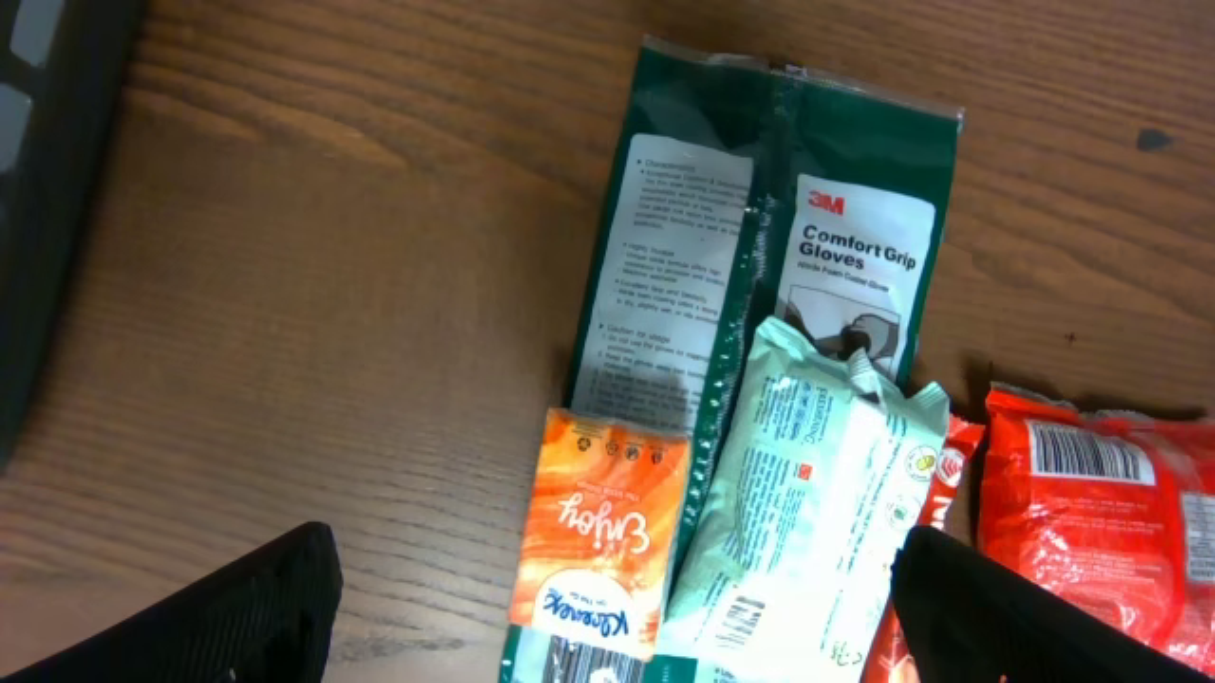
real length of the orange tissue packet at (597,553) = 0.07 m
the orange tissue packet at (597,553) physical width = 0.05 m
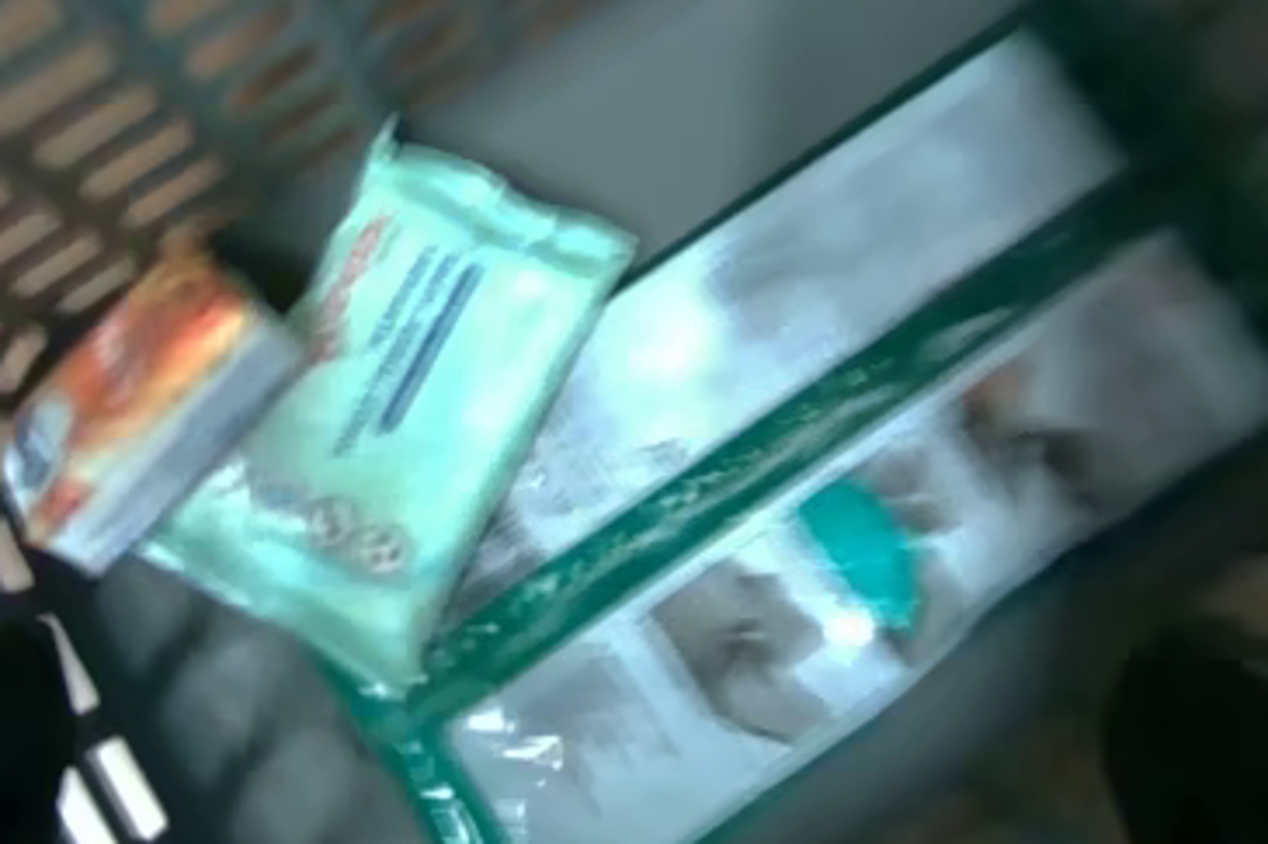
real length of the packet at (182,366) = 0.07 m
